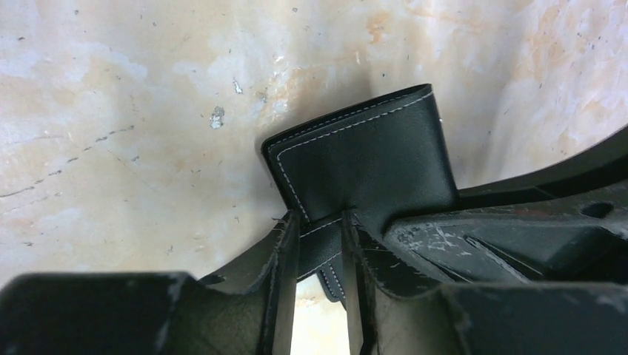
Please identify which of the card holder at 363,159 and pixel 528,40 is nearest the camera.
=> The card holder at 363,159
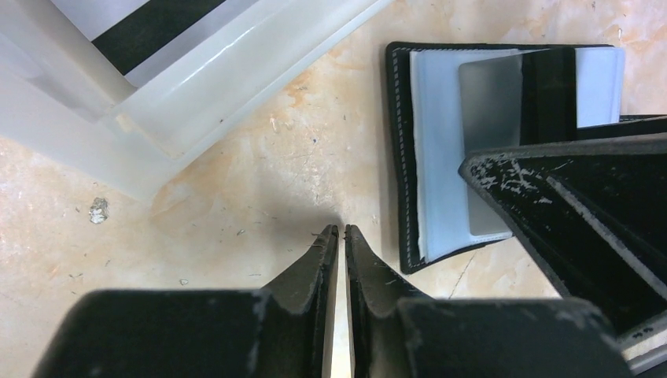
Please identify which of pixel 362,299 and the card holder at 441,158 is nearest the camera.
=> Pixel 362,299
